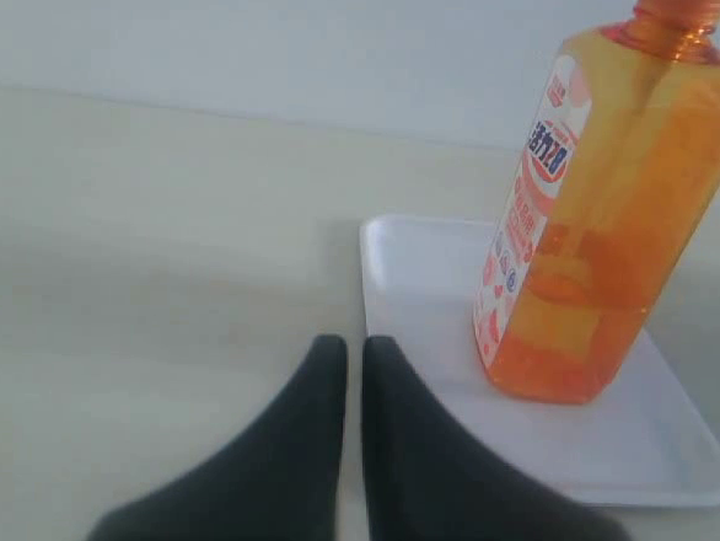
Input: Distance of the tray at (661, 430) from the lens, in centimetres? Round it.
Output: 36 cm.
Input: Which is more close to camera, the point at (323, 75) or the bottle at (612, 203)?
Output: The bottle at (612, 203).
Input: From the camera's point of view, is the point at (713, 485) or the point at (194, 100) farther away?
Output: The point at (194, 100).
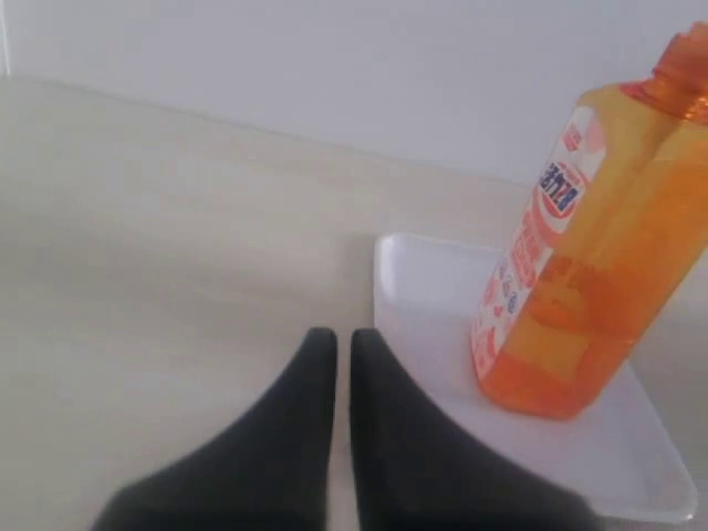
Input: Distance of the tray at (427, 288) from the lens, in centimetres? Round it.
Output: 46 cm.
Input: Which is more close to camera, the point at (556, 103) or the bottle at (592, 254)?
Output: The bottle at (592, 254).
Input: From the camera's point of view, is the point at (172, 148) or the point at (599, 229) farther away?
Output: The point at (172, 148).
